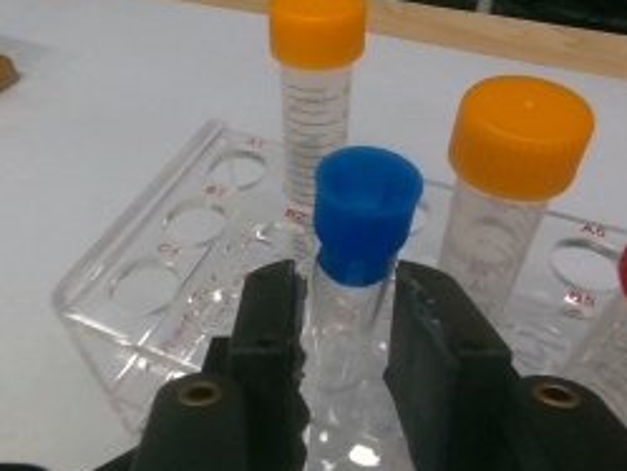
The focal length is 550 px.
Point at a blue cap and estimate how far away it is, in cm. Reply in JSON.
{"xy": [368, 182], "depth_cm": 6.7}
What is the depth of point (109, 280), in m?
0.133
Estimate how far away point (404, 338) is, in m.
0.088
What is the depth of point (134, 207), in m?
0.144
